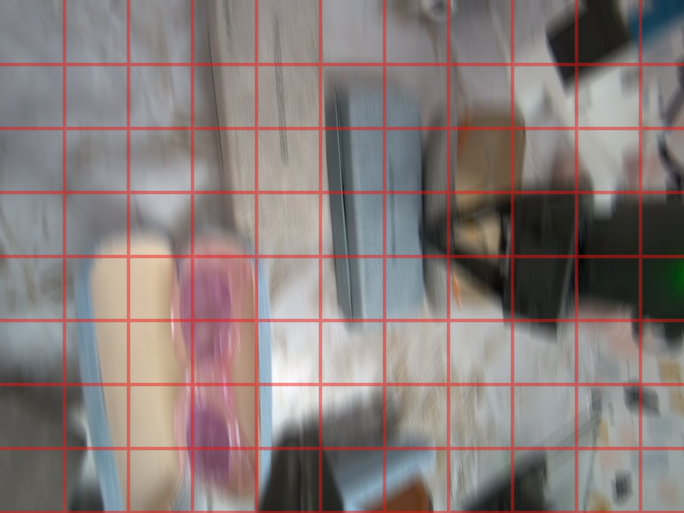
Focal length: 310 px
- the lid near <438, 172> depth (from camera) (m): 0.238
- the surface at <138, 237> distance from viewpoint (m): 0.148
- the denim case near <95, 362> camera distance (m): 0.122
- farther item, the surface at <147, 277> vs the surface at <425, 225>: surface at <425, 225>
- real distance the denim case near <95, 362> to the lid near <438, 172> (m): 0.234
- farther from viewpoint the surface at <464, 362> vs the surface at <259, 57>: surface at <464, 362>
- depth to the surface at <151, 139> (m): 0.170
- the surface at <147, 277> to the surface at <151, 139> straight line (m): 0.076
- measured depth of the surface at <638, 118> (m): 0.162
